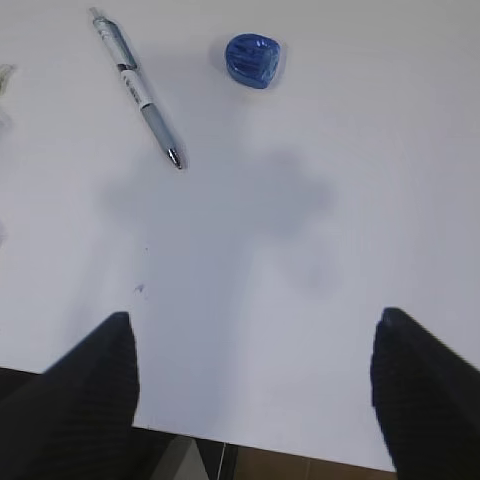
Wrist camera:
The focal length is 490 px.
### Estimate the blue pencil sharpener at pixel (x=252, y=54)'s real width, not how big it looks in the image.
About 4.1 cm.

